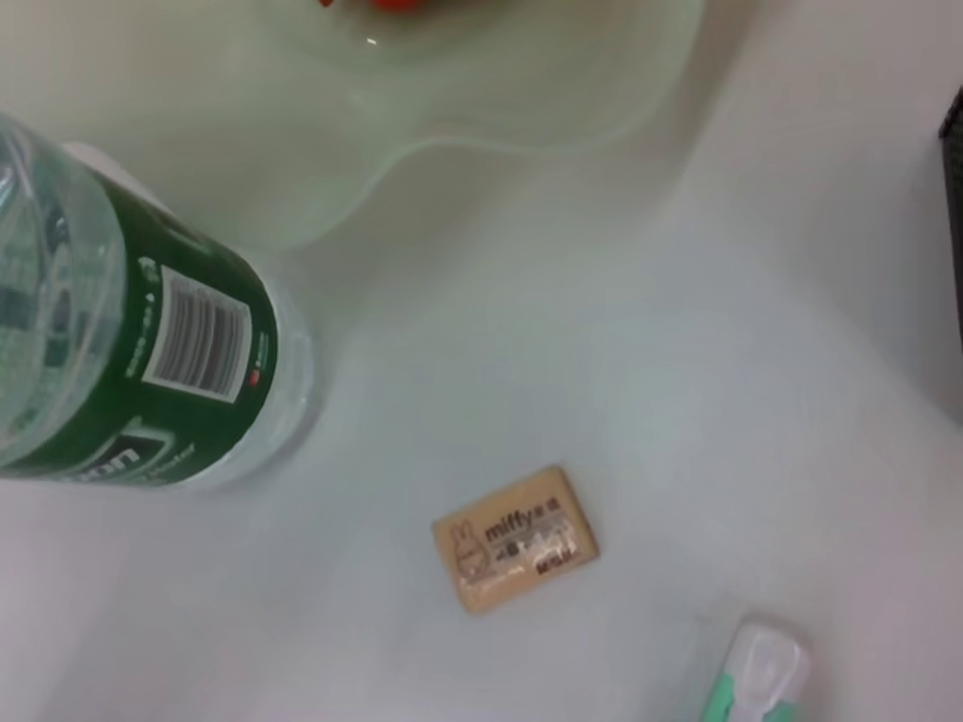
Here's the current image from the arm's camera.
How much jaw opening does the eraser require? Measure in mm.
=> 22 mm
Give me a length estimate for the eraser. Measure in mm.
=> 32 mm
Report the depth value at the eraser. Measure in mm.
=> 197 mm
